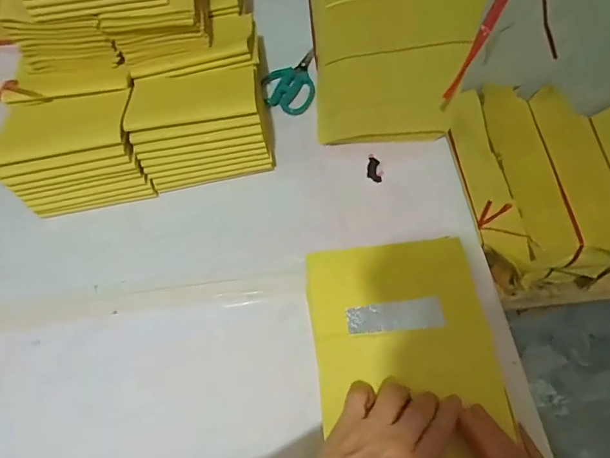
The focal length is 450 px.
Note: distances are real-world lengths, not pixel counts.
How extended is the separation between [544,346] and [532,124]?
699mm

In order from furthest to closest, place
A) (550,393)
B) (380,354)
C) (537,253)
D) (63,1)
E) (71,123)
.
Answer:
(550,393), (537,253), (71,123), (63,1), (380,354)

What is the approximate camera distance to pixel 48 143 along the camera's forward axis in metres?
0.582

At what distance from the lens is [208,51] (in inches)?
23.87

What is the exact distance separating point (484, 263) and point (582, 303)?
1054 millimetres

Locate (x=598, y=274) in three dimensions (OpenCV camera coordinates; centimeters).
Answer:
(76.0, 11.8, 117.1)

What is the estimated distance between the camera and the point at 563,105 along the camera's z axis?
1.266m

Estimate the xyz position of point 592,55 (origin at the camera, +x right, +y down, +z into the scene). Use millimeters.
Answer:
(1006, -606, 1581)

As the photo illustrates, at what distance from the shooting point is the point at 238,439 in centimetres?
56.4

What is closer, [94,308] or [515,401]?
[515,401]

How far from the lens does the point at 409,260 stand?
44.4 centimetres

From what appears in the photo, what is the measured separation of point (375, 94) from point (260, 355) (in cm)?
37.9

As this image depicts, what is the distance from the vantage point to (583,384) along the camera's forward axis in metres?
1.399

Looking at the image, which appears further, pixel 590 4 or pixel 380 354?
pixel 590 4

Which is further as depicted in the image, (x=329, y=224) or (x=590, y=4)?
(x=590, y=4)

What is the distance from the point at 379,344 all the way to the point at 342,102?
1.117 feet

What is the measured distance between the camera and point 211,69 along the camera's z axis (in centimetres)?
61.0

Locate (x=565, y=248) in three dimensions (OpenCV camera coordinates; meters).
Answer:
(0.615, 0.045, 1.065)

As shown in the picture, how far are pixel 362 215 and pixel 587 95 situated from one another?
61.04 inches

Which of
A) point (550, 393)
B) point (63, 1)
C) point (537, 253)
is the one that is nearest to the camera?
point (63, 1)

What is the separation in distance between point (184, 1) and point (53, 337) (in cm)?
43.9

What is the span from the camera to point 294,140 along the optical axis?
0.635 meters

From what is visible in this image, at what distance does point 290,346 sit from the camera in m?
0.594
